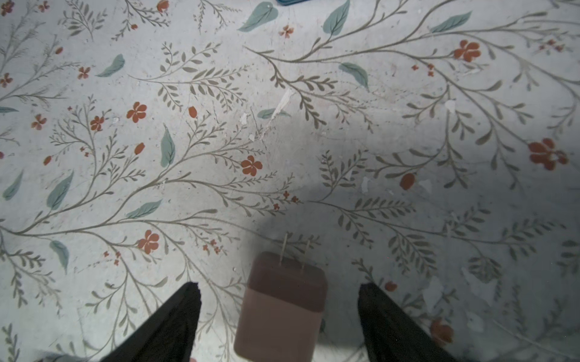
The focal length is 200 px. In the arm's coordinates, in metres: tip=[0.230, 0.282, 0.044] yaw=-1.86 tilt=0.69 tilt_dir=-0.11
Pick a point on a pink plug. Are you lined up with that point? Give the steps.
Pink plug: pixel (282, 310)
Going straight down, the gripper lands at: (287, 288)
Offset right in the image ≈ -0.002 m
Offset up in the image ≈ -0.010 m
Image right, in the arm's axes = (cos(yaw), sin(yaw)) = (cos(-1.86), sin(-1.86)) = (-0.285, -0.958)
Image up, in the arm's axes = (-sin(yaw), cos(yaw)) = (0.958, -0.285)
Move = offset right × image right + offset up × image up = -0.002 × (-0.285, -0.958) + (-0.010) × (0.958, -0.285) = (-0.009, 0.005) m
New position = tip + move = (0.230, 0.282) + (-0.009, 0.005) = (0.221, 0.287) m
Length of the move = √((-0.009)² + 0.005²) = 0.010 m
Lined up (within 0.02 m)? 0.010 < 0.02, so yes
